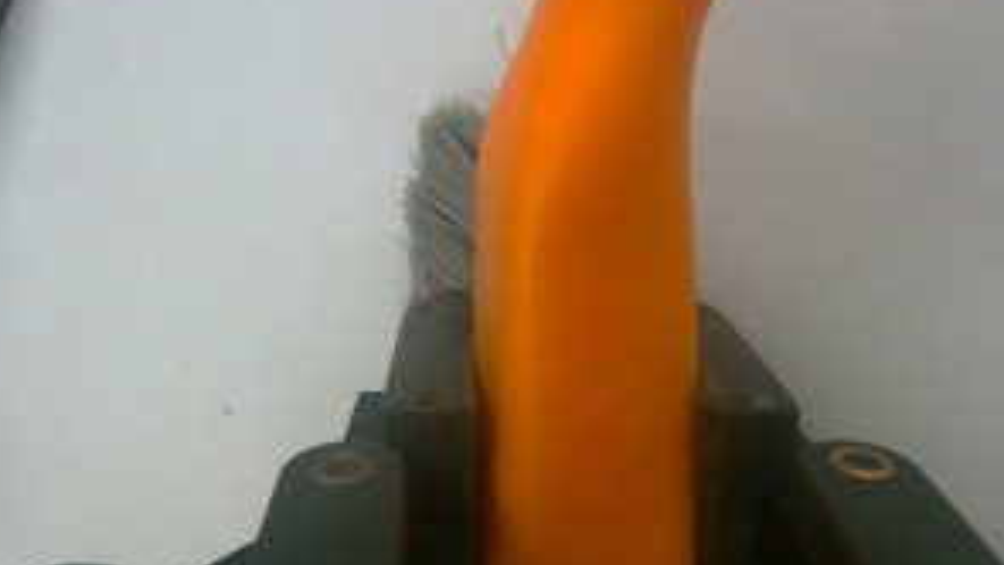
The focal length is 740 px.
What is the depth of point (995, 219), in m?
0.099
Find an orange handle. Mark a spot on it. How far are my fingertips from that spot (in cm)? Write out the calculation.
Where the fingertips would meet: at (561, 403), depth ≈ 11.2 cm
Orange handle: at (593, 376), depth ≈ 7.5 cm
Ahead = object depth − fingertip depth = 7.5 − 11.2 = -3.7 cm
Right of the fingertips ≈ 0.0 cm
Down from the fingertips ≈ -0.5 cm
Distance = √(ahead² + right² + down²) = √((-3.7)² + 0.0² + (-0.5)²) = 3.7 cm
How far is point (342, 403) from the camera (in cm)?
14.8
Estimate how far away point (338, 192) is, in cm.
15.2
